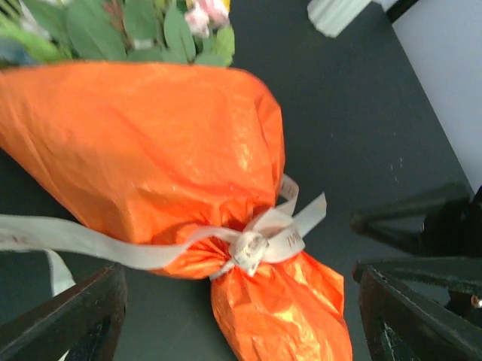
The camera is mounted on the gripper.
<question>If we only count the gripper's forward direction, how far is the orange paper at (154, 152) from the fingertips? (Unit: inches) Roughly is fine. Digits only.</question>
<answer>5</answer>
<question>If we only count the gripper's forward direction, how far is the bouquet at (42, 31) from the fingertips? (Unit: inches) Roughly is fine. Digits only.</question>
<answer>7</answer>
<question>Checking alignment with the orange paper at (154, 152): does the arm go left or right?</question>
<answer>left</answer>
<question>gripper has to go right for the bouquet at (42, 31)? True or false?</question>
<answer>false</answer>
